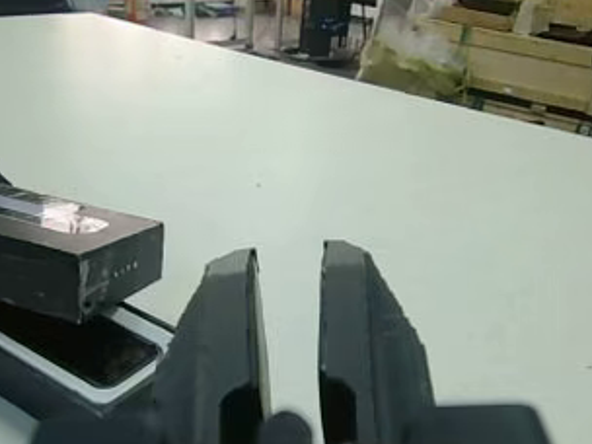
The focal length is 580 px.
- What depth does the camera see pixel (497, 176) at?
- 0.473 meters
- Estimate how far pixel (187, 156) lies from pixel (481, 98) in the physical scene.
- 2.605 meters
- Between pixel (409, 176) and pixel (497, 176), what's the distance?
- 0.078 meters
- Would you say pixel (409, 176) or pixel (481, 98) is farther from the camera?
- pixel (481, 98)
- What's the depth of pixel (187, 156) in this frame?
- 0.444 meters
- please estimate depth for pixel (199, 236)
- 0.330 meters
